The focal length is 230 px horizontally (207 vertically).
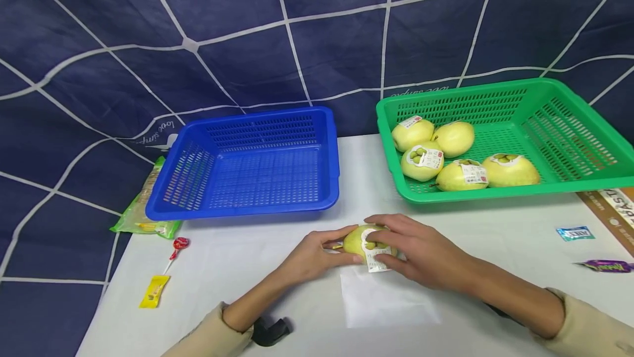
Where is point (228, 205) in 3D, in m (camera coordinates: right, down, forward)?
(-0.205, 0.067, 0.504)

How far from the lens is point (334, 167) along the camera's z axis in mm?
399

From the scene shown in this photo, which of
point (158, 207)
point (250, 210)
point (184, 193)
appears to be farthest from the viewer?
point (184, 193)

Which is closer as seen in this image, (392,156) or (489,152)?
(392,156)

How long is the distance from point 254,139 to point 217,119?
0.09 m

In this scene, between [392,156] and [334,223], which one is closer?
[392,156]

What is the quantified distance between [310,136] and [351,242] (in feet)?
0.98

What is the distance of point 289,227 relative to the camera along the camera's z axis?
18.09 inches

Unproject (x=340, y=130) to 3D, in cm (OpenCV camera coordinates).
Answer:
(4.7, -12.8, 55.2)

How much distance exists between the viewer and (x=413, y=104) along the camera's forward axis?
484 mm

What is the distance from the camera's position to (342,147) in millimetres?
565

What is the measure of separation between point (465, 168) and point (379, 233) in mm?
207

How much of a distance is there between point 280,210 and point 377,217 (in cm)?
15.0

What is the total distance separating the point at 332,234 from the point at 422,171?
0.21m

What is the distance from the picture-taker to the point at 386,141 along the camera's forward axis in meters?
0.41

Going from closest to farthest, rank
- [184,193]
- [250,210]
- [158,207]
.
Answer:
[250,210], [158,207], [184,193]

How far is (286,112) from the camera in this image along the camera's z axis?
510mm

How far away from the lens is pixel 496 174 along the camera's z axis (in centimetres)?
39.6

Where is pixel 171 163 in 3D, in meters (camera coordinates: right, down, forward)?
(-0.303, -0.033, 0.461)

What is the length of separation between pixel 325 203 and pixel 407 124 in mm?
260

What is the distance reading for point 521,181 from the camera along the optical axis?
38.0 cm

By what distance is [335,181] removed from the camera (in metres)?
0.39
